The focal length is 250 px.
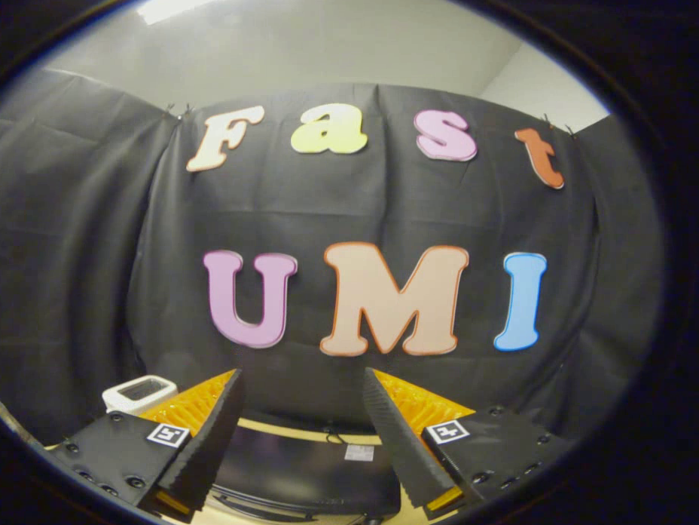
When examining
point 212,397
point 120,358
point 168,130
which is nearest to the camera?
point 212,397

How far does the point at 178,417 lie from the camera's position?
0.205 ft

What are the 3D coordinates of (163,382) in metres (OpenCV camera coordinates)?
(-0.506, 0.390, 0.466)

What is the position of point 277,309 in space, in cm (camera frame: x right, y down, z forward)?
(-19.5, 14.8, 64.4)

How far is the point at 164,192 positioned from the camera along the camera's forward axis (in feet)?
2.237

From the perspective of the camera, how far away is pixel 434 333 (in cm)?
60.8

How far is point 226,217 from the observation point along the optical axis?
0.677m

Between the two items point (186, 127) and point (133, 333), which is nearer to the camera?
point (133, 333)

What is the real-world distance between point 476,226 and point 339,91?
0.699 metres

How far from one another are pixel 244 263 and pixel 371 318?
0.396 m

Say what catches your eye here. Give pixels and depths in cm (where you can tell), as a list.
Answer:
- black toaster oven [303, 468]
- light wooden table [288, 428]: 56.8 cm
- black cloth wall [69, 279]
- small white label [358, 452]: 31.9 cm
- dark grille [140, 392]: 37.4 cm

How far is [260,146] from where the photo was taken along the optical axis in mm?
687

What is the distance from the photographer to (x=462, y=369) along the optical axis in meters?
0.595

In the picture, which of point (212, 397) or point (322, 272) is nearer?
point (212, 397)

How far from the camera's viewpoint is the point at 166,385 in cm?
45.6

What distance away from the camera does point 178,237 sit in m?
0.673

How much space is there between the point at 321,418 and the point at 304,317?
1.254ft

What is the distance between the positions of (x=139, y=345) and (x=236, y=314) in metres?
0.449
